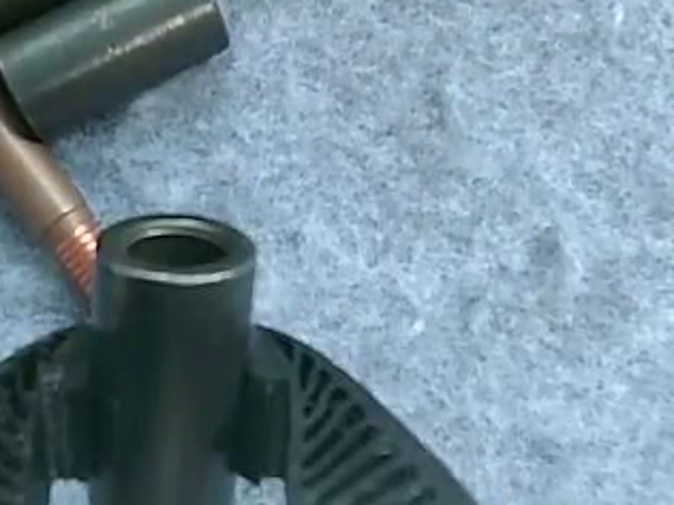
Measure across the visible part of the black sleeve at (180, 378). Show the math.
Physical size ≈ 1.6 cm
Edge pixels: (101, 376), (242, 381)
Size in the image = √((242 - 101)² + (381 - 376)²) = 141 px
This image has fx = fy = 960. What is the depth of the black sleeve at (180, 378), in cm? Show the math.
Distance from the camera = focal length × physical size / size in the image = 960 × 1.6 / 141 = 10.9 cm
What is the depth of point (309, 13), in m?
0.162
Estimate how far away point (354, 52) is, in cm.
16.2
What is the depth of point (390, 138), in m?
0.159
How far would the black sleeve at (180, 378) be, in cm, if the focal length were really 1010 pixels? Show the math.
Distance from the camera = focal length × physical size / size in the image = 1010 × 1.6 / 141 = 11.5 cm
